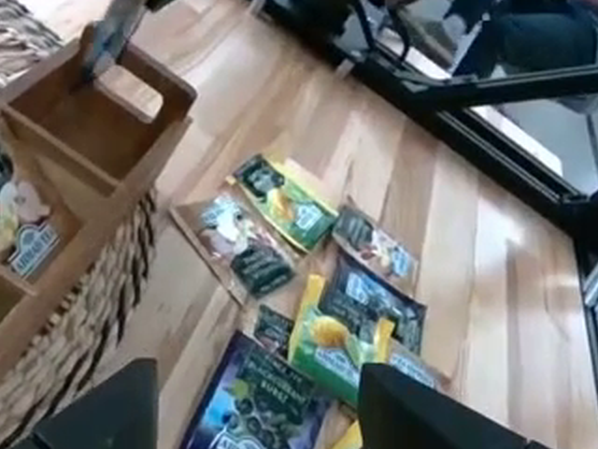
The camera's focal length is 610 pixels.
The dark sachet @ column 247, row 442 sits eight inches from the gripper's fingertips.
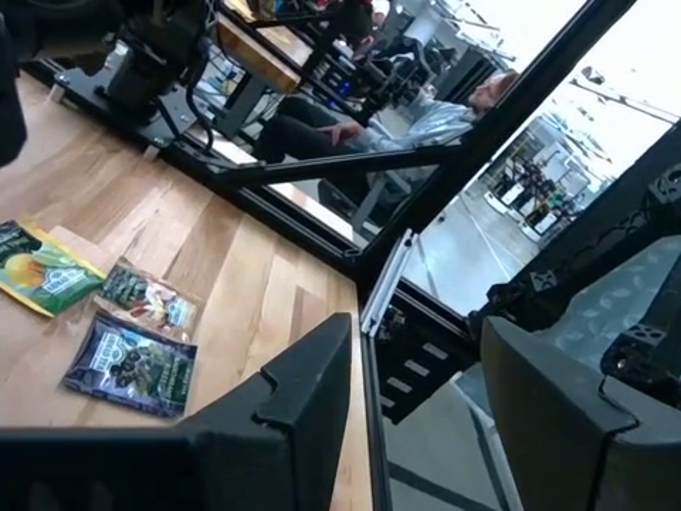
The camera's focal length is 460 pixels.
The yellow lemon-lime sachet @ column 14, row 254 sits thirteen inches from the gripper's fingertips.
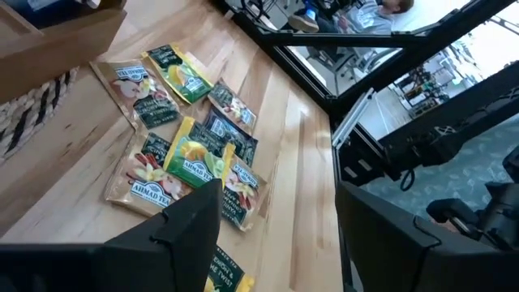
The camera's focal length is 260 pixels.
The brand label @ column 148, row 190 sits six inches from the gripper's fingertips.
